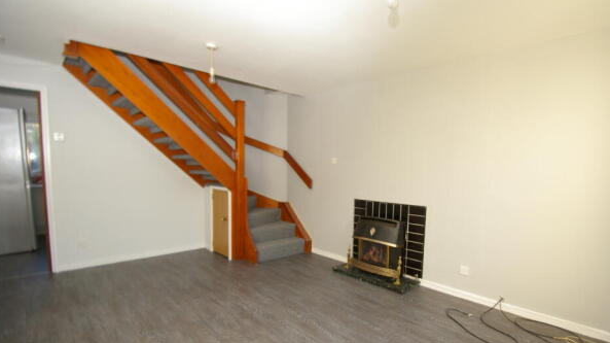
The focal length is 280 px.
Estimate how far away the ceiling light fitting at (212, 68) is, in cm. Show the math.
Edge pixels: (211, 42), (214, 83)
Real size ≈ 36.8 cm
Size in the image = √((214 - 211)² + (83 - 42)²) = 41 px
Distance = focal length × real size / size in the image = 280 × 36.8 / 41 = 251.3 cm
